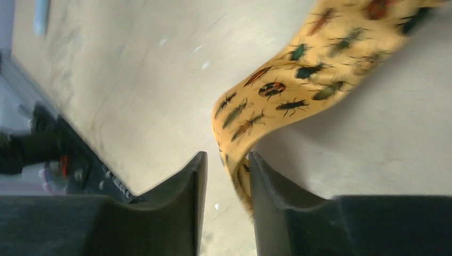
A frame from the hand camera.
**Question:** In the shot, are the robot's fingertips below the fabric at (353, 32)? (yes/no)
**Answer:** yes

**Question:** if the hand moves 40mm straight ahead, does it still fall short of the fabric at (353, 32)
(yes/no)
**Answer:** yes

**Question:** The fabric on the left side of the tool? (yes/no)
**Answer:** no

